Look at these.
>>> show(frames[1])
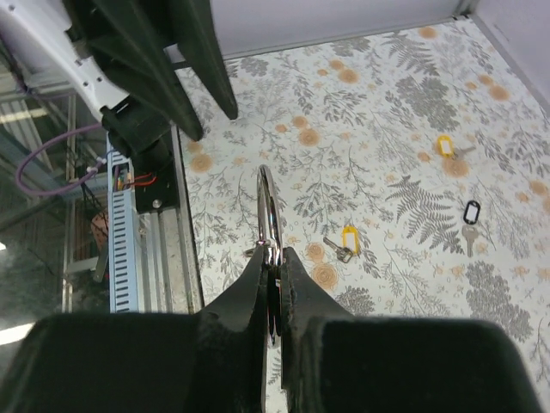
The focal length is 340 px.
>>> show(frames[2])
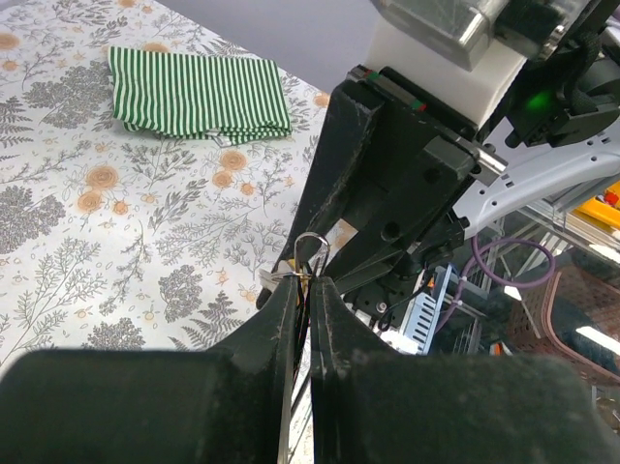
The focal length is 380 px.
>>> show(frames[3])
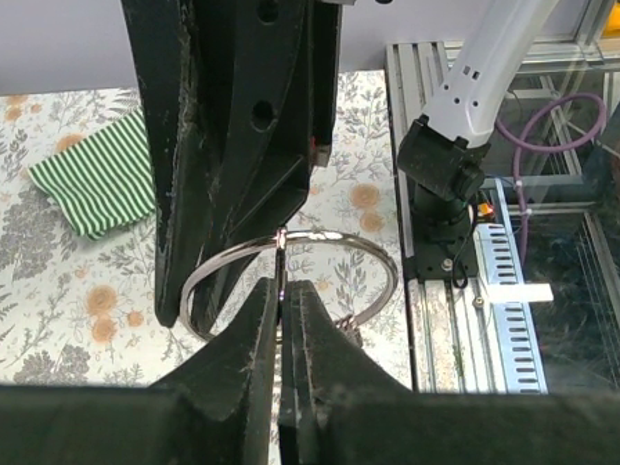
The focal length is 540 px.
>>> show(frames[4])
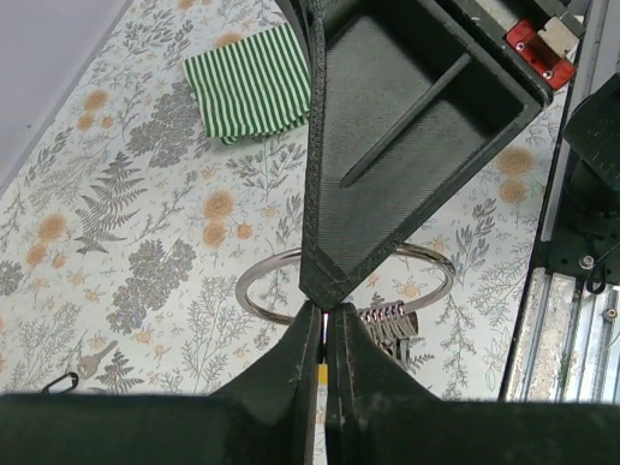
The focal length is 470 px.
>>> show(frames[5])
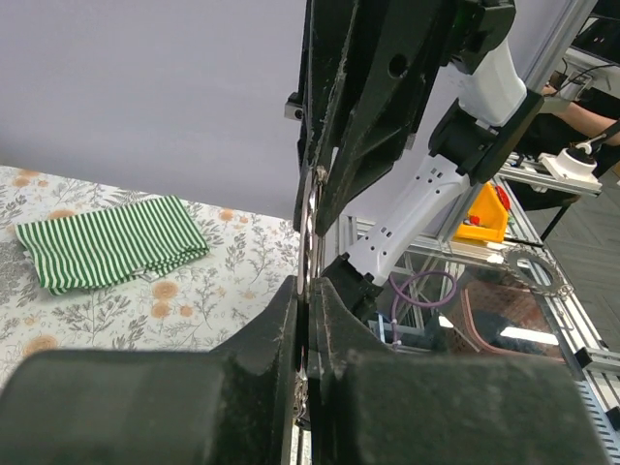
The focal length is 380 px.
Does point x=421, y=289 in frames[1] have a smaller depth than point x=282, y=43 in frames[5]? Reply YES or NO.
YES
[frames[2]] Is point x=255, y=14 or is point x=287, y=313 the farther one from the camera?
point x=255, y=14
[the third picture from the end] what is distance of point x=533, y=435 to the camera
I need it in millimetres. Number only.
32
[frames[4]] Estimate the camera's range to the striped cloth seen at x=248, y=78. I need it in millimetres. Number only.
657
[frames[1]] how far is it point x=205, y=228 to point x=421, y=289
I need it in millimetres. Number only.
344
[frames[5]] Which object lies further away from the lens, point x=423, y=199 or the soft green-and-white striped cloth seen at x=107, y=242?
soft green-and-white striped cloth seen at x=107, y=242
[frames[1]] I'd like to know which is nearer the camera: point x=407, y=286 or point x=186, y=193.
point x=407, y=286
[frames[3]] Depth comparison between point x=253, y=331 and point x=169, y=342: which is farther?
point x=169, y=342
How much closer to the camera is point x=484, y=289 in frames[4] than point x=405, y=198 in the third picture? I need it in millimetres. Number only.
224
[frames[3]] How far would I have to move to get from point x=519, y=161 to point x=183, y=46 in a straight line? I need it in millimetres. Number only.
632
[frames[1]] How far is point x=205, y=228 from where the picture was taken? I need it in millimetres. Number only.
543
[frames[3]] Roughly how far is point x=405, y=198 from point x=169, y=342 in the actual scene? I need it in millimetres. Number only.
340
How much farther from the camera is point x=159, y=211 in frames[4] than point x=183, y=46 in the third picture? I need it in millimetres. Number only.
441
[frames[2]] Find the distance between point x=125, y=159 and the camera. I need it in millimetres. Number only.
534
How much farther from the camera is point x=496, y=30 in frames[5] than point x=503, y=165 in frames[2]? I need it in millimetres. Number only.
116
